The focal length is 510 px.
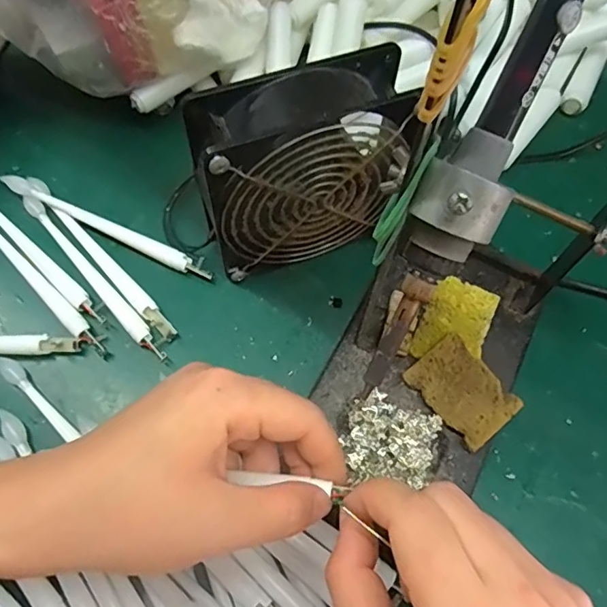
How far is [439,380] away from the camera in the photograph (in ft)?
0.94

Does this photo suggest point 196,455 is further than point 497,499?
No

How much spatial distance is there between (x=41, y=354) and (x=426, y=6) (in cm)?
36.4

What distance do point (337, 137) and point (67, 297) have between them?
0.637 ft

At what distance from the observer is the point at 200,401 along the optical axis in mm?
188

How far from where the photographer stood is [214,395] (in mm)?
189

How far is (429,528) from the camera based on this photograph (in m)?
0.17

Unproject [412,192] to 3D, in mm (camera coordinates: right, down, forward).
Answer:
(38, -39, 179)

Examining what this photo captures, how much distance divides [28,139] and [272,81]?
0.732 ft

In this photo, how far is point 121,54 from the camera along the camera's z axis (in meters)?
0.32

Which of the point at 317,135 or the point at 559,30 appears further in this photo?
the point at 317,135

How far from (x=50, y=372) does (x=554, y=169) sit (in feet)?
1.20

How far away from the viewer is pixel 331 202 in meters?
0.29

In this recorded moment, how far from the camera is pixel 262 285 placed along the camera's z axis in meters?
0.34

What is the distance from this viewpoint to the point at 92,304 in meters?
0.32

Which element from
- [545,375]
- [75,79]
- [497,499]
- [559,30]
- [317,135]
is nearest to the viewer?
[559,30]

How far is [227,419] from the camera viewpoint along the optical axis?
18.9 centimetres

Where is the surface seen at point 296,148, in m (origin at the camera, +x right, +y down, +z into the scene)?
(-0.003, -0.073, 0.241)

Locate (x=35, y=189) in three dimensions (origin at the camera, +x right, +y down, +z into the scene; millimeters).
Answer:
(-179, -76, 343)

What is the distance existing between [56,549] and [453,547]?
0.429 feet

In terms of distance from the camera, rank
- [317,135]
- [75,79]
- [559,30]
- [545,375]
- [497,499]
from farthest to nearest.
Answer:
[75,79], [545,375], [497,499], [317,135], [559,30]

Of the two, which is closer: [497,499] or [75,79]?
[497,499]

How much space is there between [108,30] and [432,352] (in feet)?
0.88
